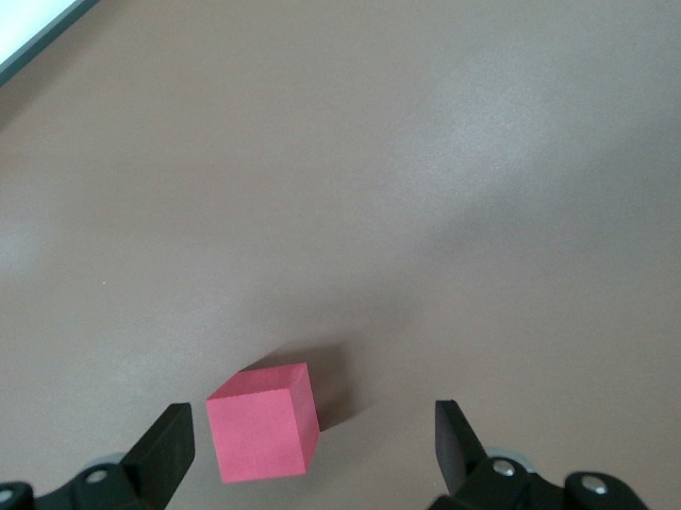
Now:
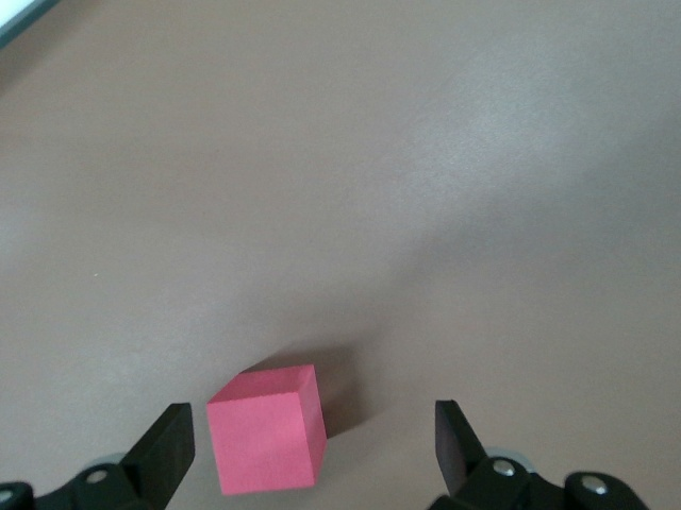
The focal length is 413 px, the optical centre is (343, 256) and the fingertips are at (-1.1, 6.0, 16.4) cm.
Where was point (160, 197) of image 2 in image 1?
[160, 209]
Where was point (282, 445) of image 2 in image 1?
[276, 438]
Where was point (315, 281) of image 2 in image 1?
[307, 284]
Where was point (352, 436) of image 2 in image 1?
[346, 428]
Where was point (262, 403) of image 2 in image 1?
[258, 400]
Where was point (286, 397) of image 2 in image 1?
[279, 394]
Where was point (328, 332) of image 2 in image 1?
[321, 331]
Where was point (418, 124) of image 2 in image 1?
[400, 136]
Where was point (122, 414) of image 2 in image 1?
[131, 411]
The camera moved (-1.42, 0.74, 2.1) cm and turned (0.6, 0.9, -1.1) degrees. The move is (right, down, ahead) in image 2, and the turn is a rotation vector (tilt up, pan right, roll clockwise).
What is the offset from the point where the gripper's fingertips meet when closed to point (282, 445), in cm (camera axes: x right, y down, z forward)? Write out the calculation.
Match in image 1: (276, 438)
Lens distortion: small
With the camera's turn undone = (276, 438) rotated by (-0.6, -0.9, 1.1) degrees = (265, 442)
Shift in x = 265 - 282 = -17 px
Pixels from centre = 265 - 343 = -78 px
Depth = (focal length × move right - pixels from centre × move ahead) / shift = (413 × (-1.42) - (-78) × 2.1) / (-17) = (-586.46 - (-163.8)) / (-17) = -422.66 / (-17) = 24.9 cm
Right of the camera ≈ -3.7 cm
Down from the camera ≈ 11.5 cm
Offset = (right, down, depth) - fingertips = (-3.7, 11.5, 24.9) - (-1.1, 6.0, 16.4) = (-2.6, 5.5, 8.5) cm
Would closing now pinch that exact spot? no
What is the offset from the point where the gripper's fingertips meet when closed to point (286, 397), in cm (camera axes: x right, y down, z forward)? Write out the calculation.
Match in image 1: (279, 394)
Lens distortion: small
With the camera's turn undone = (279, 394) rotated by (-0.6, -0.9, 1.1) degrees = (269, 398)
Shift in x = 269 - 286 = -17 px
Pixels from centre = 269 - 343 = -74 px
Depth = (focal length × move right - pixels from centre × move ahead) / shift = (413 × (-1.42) - (-74) × 2.1) / (-17) = (-586.46 - (-155.4)) / (-17) = -431.06 / (-17) = 25.4 cm
Right of the camera = (x - centre x) × depth / focal length = (286 - 343) × 25.4 / 413 = -3.5 cm
Down from the camera = (y - centre y) × depth / focal length = (397 - 256) × 25.4 / 413 = 8.7 cm
Offset = (right, down, depth) - fingertips = (-3.5, 8.7, 25.4) - (-1.1, 6.0, 16.4) = (-2.4, 2.7, 9.0) cm
Would closing now pinch that exact spot? no
